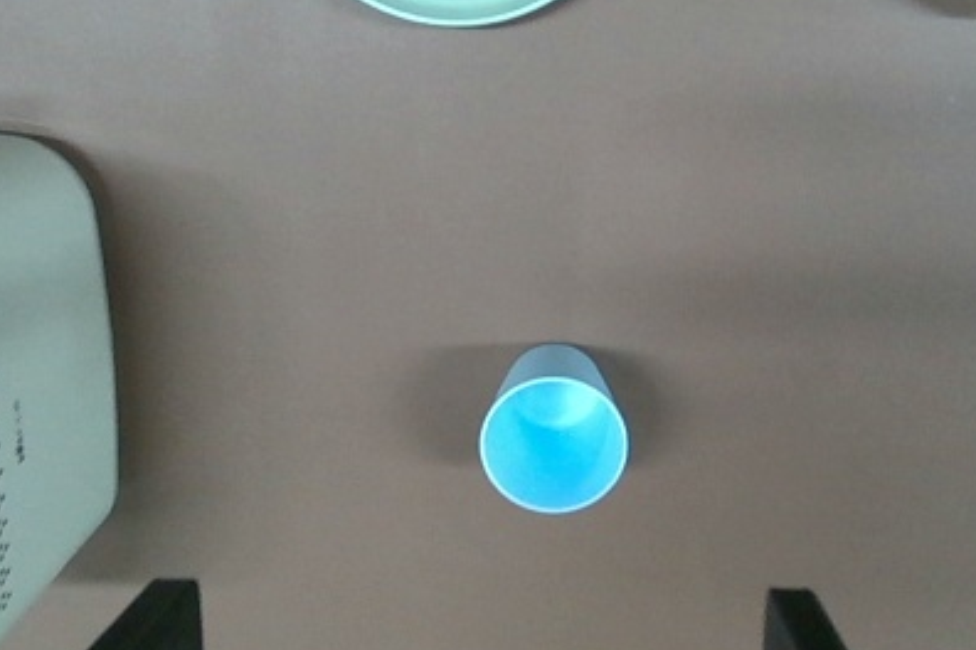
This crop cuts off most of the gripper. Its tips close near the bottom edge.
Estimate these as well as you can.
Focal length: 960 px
* **the brighter blue cup at [555, 441] axial distance ahead of gripper:** 15.7 inches
* **the brighter blue cup at [555, 441] offset left or right of the jaws:** 0.6 inches right
